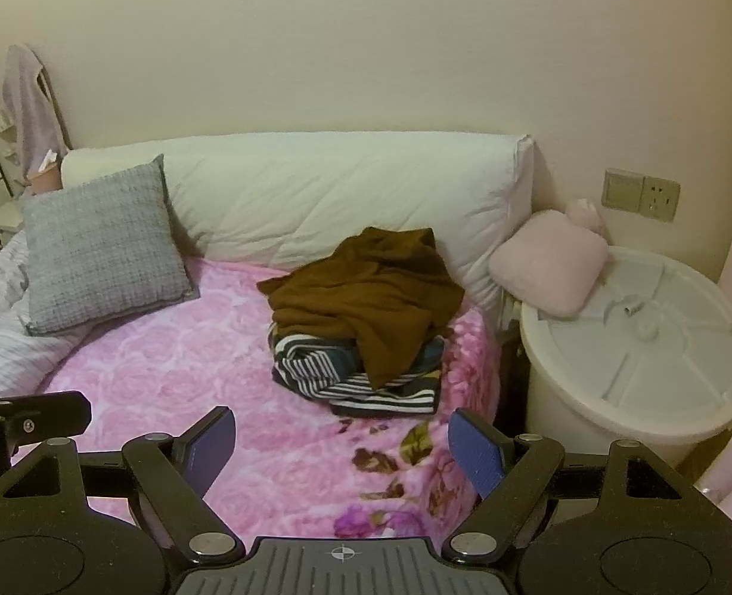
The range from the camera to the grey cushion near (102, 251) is 884 millimeters.
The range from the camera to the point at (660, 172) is 698 millimeters.
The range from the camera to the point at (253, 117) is 1015 millimeters.
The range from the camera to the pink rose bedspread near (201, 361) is 815 millimeters.
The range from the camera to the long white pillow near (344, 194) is 862 millimeters.
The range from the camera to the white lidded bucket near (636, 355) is 658 millimeters.
